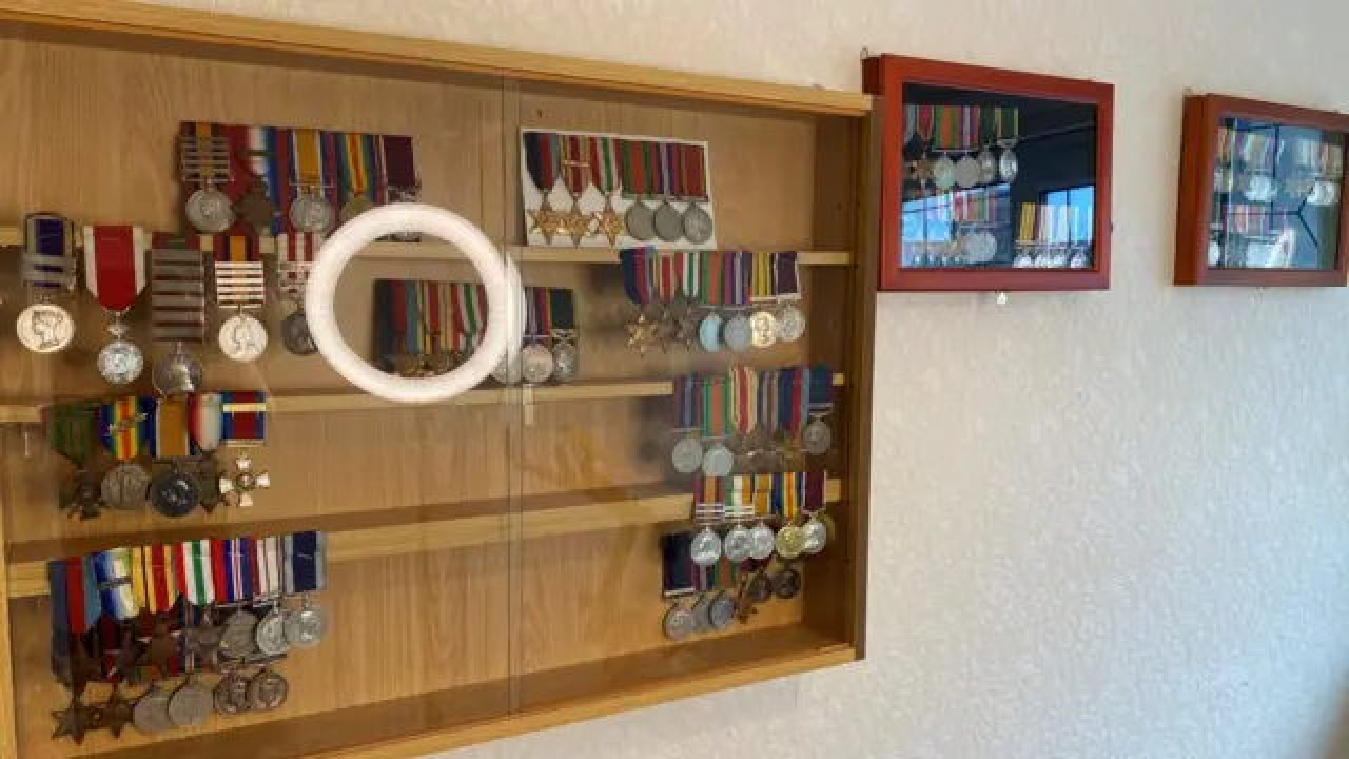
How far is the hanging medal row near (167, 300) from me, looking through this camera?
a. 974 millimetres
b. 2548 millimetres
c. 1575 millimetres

a

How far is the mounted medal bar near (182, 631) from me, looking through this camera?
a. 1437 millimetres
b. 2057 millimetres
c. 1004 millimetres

c

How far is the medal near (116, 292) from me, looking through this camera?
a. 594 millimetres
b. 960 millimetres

b

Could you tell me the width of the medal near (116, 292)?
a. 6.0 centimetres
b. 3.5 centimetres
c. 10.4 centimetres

b

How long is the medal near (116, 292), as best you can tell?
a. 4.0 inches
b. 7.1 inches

a

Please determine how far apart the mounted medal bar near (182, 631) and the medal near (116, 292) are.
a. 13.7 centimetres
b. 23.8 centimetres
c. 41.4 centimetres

b

